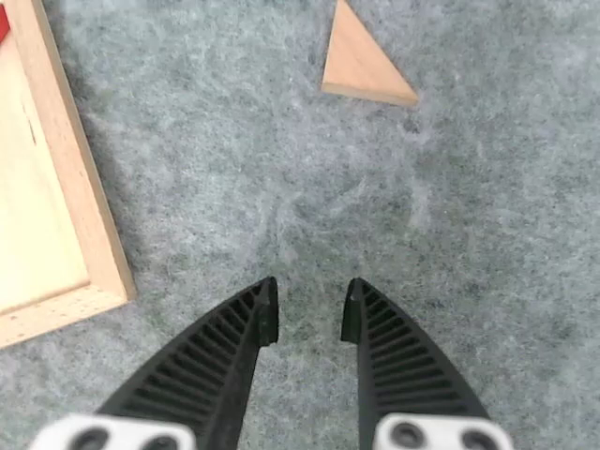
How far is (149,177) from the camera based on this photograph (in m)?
0.153

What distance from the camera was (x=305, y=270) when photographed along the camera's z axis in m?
0.151

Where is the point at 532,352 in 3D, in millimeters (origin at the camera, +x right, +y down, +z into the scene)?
(84, 47, 152)

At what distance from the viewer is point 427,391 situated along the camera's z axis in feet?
0.283

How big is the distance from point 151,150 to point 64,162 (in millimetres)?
28

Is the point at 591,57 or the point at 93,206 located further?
the point at 591,57

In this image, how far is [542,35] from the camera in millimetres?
162

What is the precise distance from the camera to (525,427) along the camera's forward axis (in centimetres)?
14.9

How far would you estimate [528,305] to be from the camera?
0.153 m

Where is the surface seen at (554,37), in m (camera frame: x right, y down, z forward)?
(0.099, -0.070, 0.162)

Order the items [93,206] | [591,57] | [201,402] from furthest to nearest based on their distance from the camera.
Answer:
1. [591,57]
2. [93,206]
3. [201,402]

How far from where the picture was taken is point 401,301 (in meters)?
0.152

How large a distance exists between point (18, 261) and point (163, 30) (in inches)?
3.80

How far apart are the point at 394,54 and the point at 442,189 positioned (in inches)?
2.11

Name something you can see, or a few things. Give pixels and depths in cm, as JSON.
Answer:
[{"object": "plain wooden triangle", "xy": [361, 61], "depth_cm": 15.2}]

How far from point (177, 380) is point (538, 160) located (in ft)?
0.474

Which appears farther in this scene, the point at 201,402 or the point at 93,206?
the point at 93,206

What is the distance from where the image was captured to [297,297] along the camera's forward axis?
5.90 inches
